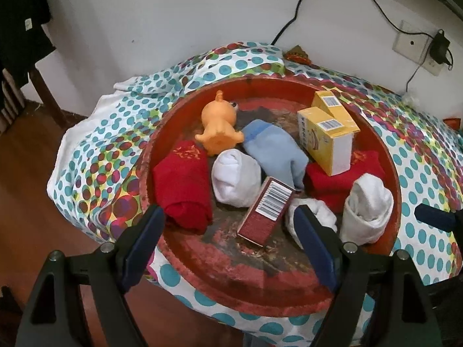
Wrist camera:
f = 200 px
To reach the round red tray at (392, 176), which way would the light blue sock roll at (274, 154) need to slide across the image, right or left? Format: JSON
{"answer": "right"}

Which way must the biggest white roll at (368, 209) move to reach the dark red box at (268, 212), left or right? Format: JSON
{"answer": "left"}

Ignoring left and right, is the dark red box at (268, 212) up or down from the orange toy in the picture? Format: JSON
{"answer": "down"}

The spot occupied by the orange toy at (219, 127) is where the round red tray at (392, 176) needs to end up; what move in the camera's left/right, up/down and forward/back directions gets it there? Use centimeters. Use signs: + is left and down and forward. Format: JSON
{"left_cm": 23.0, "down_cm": -6.1, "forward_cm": 2.6}

